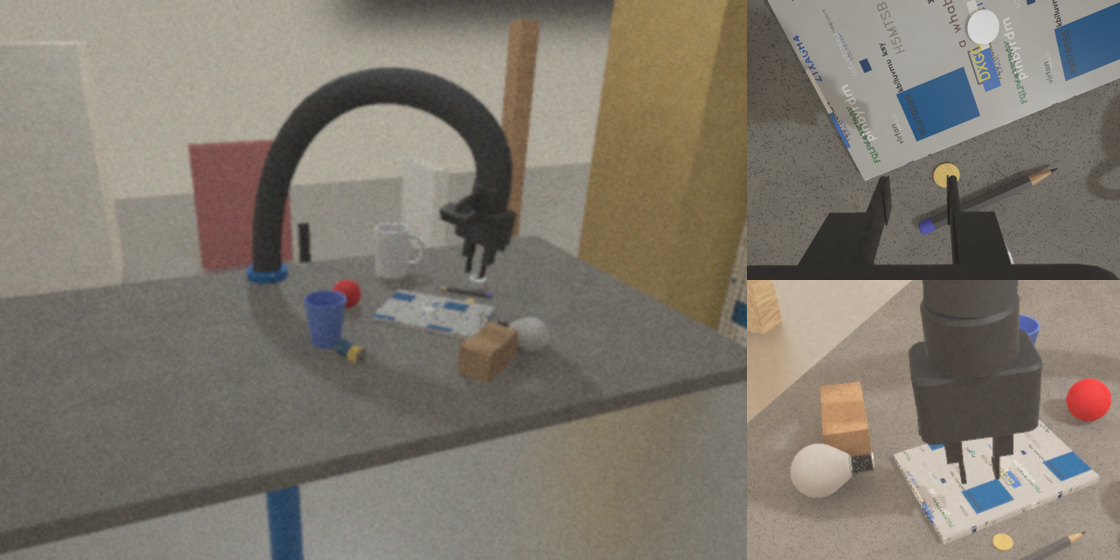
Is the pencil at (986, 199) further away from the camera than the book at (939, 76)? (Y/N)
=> Y
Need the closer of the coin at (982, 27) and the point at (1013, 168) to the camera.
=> the coin at (982, 27)
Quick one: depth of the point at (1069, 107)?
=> 20.5cm
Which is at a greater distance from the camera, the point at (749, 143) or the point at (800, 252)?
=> the point at (800, 252)
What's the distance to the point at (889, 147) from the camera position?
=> 19.2cm
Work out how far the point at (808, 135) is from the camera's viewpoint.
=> 19.3cm
